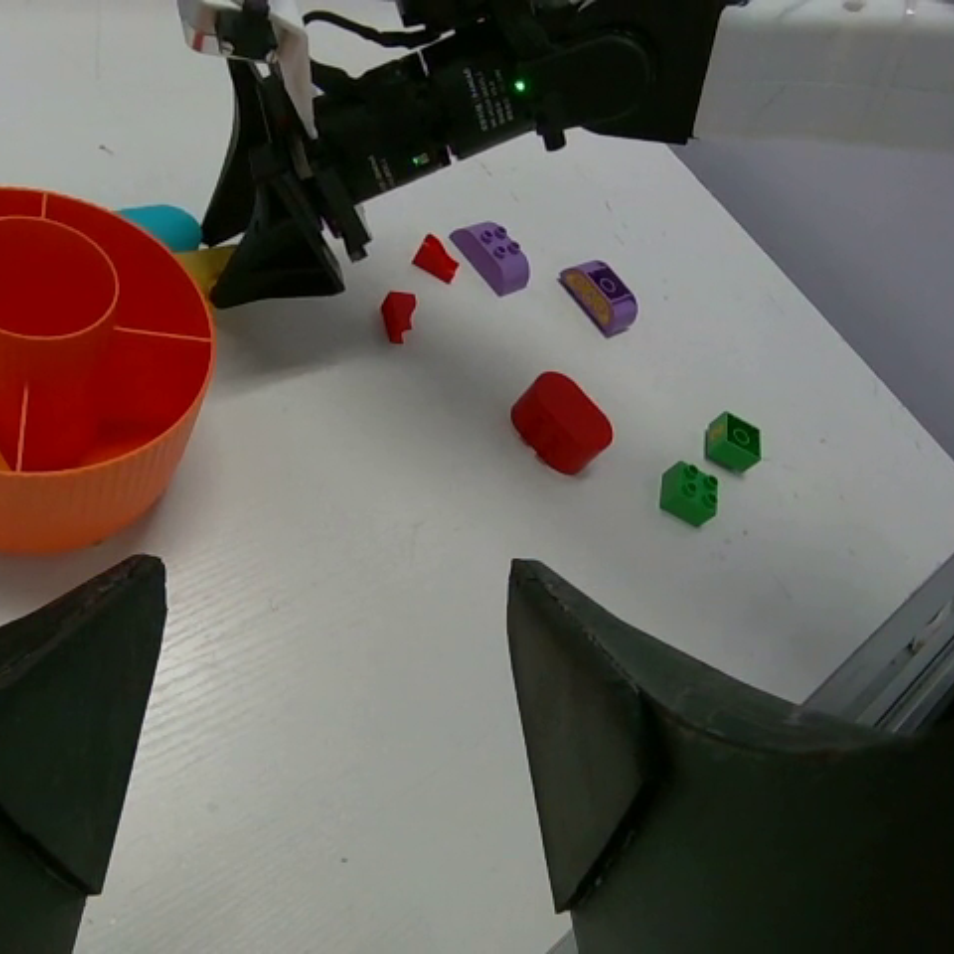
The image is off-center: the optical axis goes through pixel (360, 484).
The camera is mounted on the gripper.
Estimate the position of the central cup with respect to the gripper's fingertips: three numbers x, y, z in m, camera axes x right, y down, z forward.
(-0.131, -0.098, 0.173)
